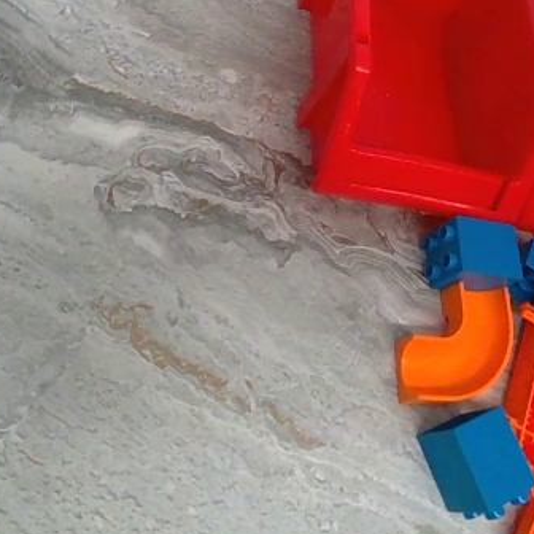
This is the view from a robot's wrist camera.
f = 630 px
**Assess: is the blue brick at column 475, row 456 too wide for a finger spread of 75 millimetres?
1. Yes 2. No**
2

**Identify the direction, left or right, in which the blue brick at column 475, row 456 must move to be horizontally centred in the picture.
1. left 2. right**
1

